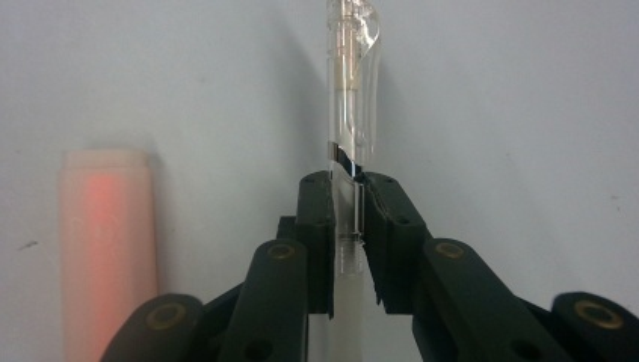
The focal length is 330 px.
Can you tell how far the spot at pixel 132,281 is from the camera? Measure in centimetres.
10.6
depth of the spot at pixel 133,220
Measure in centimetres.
10.6
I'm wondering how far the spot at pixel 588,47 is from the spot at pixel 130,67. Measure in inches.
7.9
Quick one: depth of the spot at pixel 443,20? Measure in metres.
0.141
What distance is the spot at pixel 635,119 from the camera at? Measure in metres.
0.157
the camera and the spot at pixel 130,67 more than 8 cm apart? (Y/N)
Y
